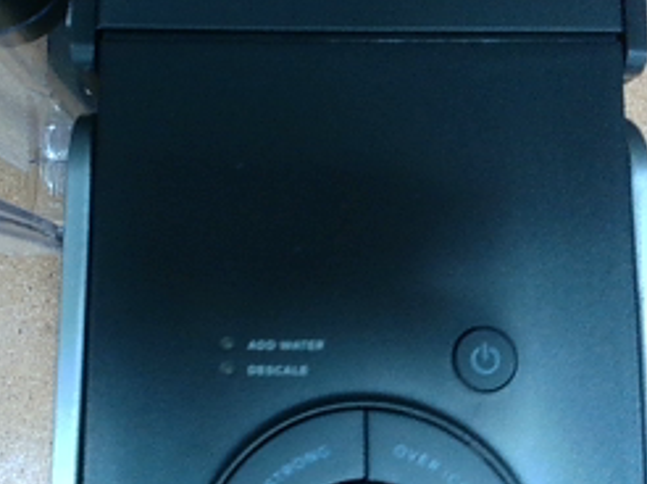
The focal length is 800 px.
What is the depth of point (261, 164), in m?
0.162
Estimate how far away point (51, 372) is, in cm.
45.6
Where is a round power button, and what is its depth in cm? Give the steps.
Position in the image: (485, 356)
Opposite edges: (456, 360), (516, 360)
Span in pixels = 516 − 456 = 60 px
Actual span ≈ 1.2 cm
Distance from the camera = focal length × actual span / span in pixels = 800 × 1.2 / 60 = 16.0 cm
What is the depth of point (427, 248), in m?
0.160
